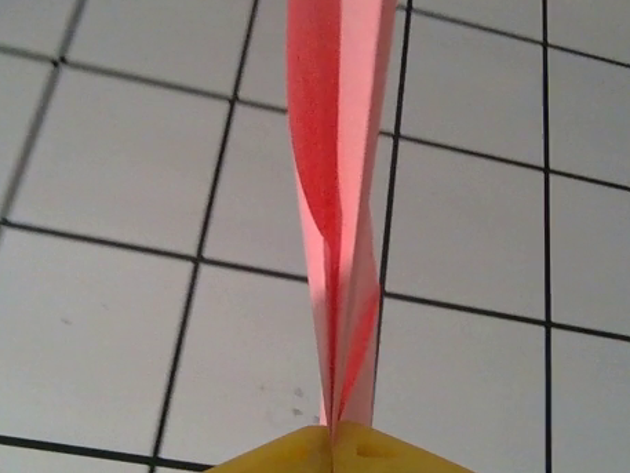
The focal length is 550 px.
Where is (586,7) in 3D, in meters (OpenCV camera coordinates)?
(0.200, -0.168, 0.402)

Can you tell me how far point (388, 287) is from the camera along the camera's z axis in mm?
298

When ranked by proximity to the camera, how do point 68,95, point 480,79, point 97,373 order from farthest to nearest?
point 480,79
point 68,95
point 97,373

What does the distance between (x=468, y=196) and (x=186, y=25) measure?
7.84 inches

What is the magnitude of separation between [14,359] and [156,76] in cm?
17.1

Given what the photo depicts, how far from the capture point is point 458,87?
355 millimetres

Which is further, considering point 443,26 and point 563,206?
point 443,26

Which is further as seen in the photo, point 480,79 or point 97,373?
point 480,79

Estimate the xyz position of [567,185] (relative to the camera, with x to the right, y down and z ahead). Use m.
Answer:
(0.160, -0.032, 0.344)

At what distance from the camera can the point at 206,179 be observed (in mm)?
301

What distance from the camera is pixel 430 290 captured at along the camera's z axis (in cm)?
30.3

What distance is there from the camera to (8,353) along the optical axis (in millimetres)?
253

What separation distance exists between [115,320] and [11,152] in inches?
4.23

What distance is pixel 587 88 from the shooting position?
0.375 m

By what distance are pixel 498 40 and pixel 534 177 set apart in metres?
0.103

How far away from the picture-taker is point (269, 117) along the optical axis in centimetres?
32.1

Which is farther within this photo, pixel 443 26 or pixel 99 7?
pixel 443 26

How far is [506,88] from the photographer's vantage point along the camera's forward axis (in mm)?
362

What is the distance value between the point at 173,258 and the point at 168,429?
0.279 feet

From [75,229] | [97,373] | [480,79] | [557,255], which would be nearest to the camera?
[97,373]

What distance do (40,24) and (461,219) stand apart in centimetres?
26.9

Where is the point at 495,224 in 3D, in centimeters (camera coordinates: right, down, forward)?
(10.8, -0.7, 32.5)

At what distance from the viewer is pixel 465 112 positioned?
34.9cm
